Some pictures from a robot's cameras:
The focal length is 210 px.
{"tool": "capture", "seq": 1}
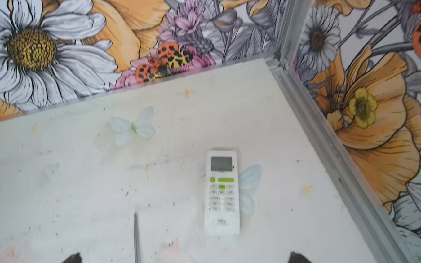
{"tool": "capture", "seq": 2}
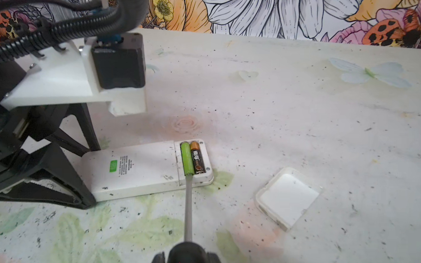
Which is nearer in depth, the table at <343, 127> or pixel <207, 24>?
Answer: I'd say the table at <343, 127>.
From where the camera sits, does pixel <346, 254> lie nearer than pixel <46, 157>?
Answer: no
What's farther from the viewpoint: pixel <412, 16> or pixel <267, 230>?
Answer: Pixel <412, 16>, by depth.
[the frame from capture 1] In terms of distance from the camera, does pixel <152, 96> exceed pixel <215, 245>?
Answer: yes
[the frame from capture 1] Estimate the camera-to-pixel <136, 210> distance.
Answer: Approximately 0.342 m.
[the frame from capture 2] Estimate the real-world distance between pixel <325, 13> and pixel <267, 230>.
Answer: Roughly 0.451 m.
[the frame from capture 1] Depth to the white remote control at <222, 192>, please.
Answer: The depth is 0.349 m.
